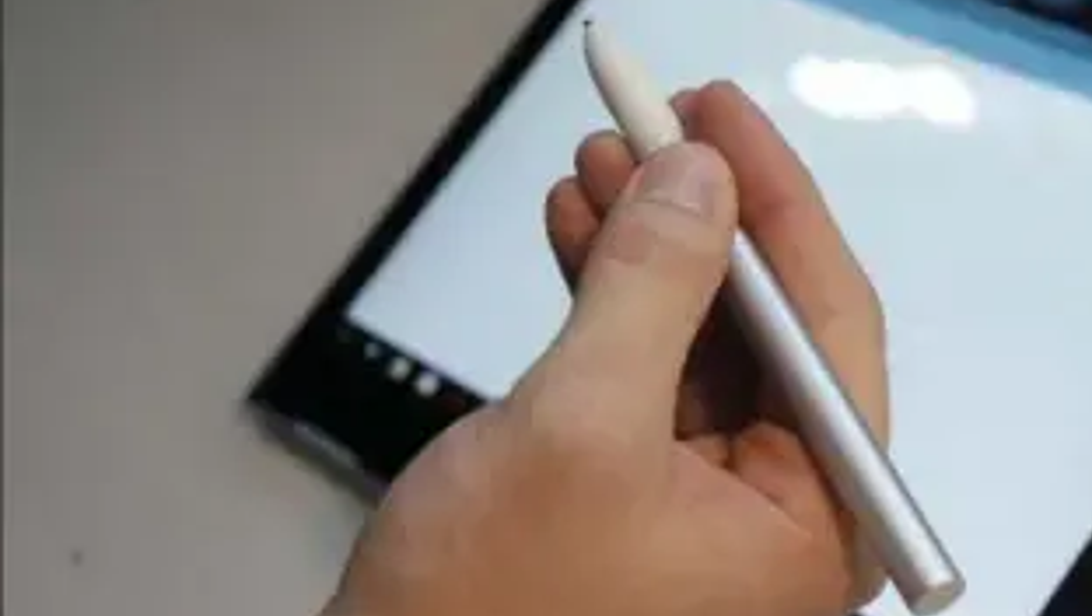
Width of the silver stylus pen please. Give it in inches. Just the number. 0.4
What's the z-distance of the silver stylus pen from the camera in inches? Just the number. 32.7
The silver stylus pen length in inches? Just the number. 6.2
